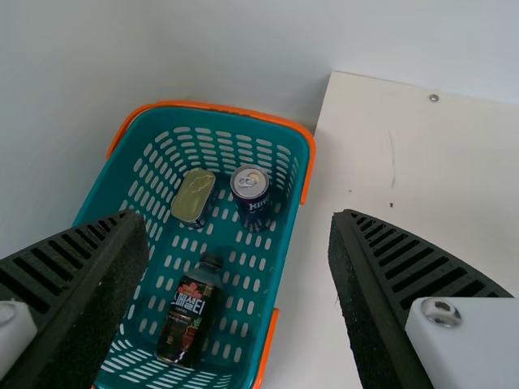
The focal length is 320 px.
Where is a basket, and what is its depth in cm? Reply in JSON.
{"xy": [168, 138], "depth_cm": 52.3}
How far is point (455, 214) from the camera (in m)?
0.426
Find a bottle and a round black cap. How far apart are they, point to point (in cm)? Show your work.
Bottle: at (197, 299), depth ~ 46.7 cm
Round black cap: at (209, 258), depth ~ 50.5 cm
Offset across the image ~ 5.3 cm
Depth offset = 50.5 - 46.7 = 3.8 cm
Straight-line distance = sqrt(offset across the image**2 + depth offset**2) = sqrt(5.3**2 + 3.8**2) = 6.5 cm
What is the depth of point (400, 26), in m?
0.442
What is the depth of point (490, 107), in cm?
49.4
